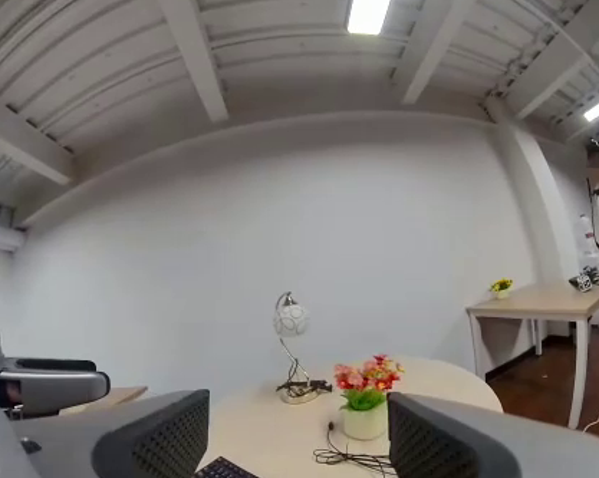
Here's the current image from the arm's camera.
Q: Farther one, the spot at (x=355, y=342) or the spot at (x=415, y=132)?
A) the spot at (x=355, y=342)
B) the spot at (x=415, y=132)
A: B)
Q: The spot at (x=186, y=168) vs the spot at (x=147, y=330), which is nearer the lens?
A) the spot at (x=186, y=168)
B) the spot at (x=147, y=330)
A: B)
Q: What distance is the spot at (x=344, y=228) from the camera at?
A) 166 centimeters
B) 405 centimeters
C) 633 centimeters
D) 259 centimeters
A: A)
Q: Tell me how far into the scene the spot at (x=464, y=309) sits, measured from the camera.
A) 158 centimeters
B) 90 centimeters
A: A)
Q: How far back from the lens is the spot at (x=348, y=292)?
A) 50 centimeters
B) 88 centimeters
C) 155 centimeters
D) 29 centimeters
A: C)
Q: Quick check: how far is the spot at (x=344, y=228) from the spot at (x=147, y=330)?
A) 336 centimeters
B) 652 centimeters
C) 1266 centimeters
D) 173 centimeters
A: D)
